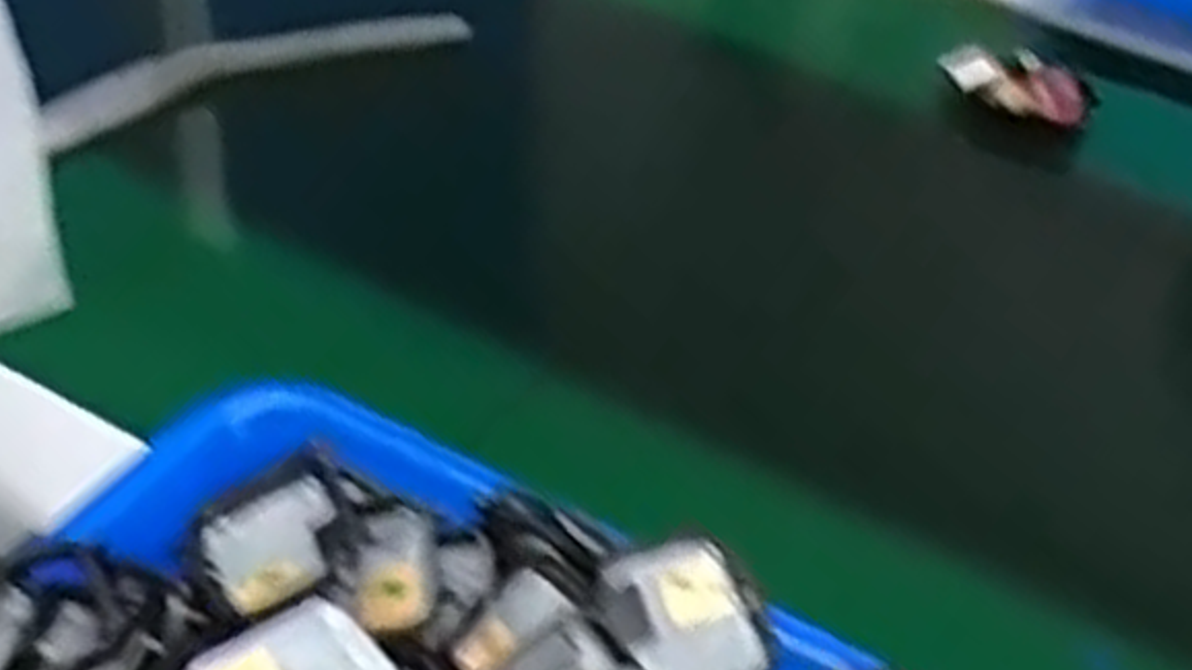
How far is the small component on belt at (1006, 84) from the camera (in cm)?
62.5
